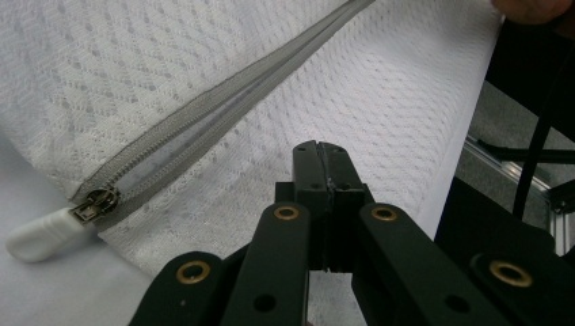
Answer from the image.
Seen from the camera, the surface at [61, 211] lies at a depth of 9 centimeters.
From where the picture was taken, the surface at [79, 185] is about 9 centimeters away.
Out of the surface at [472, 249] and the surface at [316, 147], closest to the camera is the surface at [316, 147].
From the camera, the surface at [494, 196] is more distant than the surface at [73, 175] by 98 centimeters.
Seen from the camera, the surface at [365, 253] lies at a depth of 7 centimeters.
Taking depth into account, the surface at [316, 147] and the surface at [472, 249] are 21 centimeters apart.
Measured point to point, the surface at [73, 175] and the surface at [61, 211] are 1 centimeter apart.
